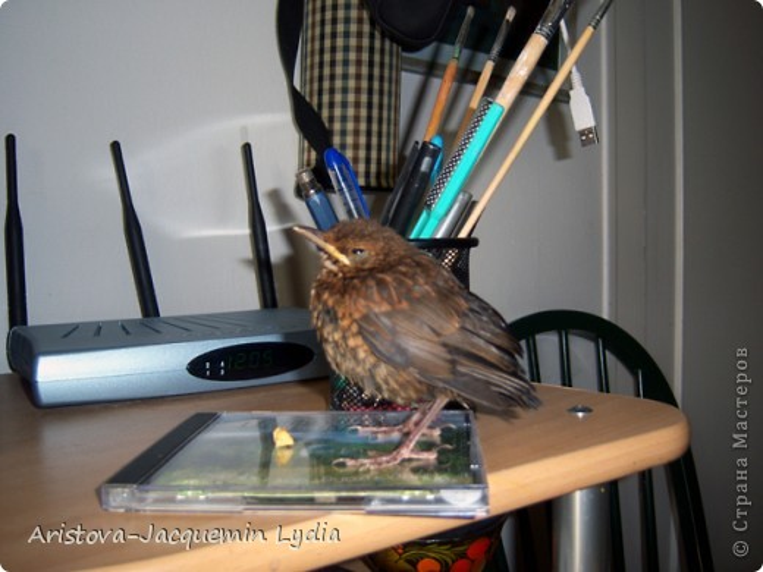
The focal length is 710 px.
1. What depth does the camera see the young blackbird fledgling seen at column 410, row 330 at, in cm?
about 31.3 cm
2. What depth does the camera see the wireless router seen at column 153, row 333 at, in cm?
about 40.7 cm
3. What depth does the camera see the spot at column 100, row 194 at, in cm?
about 49.6 cm
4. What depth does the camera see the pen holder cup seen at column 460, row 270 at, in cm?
about 38.0 cm
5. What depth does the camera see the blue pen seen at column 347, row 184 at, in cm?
about 40.3 cm
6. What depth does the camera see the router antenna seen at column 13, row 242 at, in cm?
about 45.1 cm
